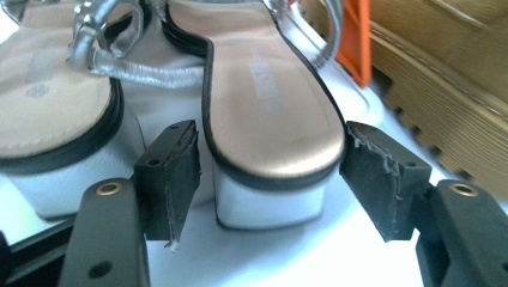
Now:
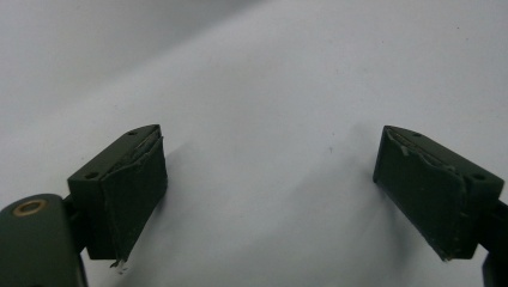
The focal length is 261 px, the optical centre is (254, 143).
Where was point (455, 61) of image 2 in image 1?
out of view
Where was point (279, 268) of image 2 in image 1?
out of view
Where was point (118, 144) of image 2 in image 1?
on the gripper
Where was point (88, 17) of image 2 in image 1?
out of view
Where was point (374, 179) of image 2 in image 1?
on the gripper
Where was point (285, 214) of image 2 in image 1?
out of view
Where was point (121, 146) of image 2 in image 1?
on the gripper
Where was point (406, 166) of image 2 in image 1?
on the gripper
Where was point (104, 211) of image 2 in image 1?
on the gripper
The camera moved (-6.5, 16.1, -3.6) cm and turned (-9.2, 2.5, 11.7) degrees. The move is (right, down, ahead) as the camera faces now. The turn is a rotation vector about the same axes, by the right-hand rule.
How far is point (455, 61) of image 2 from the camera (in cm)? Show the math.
Same point in image 1: out of view, so can't triangulate
Depth ~ 13.0 cm
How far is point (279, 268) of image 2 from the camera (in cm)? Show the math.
Same point in image 1: out of view, so can't triangulate
Depth ~ 8.9 cm
